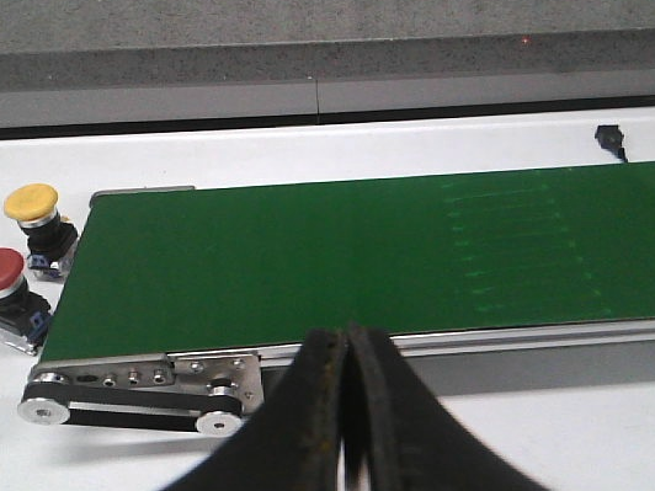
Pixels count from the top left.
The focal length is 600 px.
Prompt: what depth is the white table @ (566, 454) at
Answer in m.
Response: approximately 0.380 m

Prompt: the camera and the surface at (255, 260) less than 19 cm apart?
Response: nope

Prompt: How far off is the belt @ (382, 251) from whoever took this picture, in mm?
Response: approximately 415 mm

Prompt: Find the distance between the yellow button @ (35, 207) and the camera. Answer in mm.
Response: approximately 454 mm

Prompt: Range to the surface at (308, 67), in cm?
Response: approximately 59.5 cm

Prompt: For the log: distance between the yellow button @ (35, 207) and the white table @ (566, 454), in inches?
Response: approximately 16.0 in

